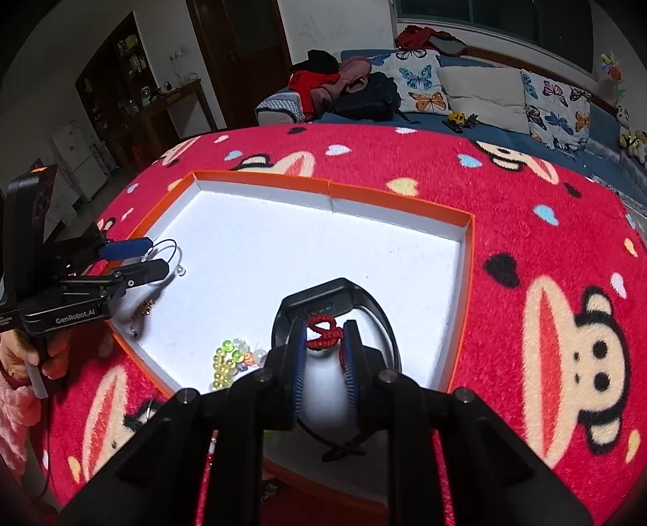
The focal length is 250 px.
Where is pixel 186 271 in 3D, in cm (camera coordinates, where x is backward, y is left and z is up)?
(-20.2, 12.4, -0.8)

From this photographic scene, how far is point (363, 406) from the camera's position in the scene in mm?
65

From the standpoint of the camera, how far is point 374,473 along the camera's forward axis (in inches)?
3.81

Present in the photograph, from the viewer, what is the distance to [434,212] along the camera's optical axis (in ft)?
0.561

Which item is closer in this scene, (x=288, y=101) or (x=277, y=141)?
(x=277, y=141)

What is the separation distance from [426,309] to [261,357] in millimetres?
110

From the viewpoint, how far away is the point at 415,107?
3.769 feet

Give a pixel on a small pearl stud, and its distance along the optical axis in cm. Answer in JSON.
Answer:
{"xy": [182, 272], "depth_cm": 20.2}

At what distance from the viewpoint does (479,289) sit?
0.154 m

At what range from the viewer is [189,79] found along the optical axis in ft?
5.716

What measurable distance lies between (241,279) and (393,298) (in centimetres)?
11.4

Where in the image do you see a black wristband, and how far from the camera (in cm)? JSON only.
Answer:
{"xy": [337, 298], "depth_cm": 14.4}

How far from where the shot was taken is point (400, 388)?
0.067 meters

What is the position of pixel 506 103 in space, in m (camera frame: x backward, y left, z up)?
(-0.976, -1.104, 0.970)

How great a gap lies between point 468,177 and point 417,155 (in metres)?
0.069

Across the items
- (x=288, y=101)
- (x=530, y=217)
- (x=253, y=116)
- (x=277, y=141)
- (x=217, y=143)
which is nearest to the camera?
(x=530, y=217)

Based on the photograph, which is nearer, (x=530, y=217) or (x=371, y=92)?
(x=530, y=217)

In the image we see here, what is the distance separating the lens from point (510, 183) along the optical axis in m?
0.214

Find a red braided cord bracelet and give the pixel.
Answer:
(323,333)

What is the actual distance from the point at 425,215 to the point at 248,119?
265.9cm
